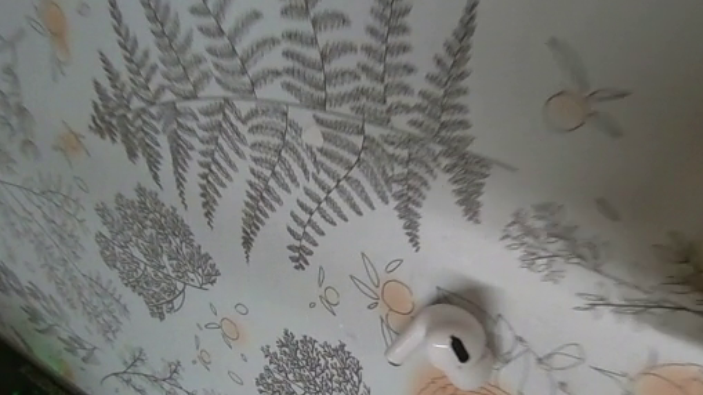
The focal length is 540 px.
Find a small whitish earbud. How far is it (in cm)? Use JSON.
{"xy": [452, 334], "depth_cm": 12.7}
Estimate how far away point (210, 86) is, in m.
0.16
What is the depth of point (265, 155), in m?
0.15
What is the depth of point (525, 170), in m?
0.12
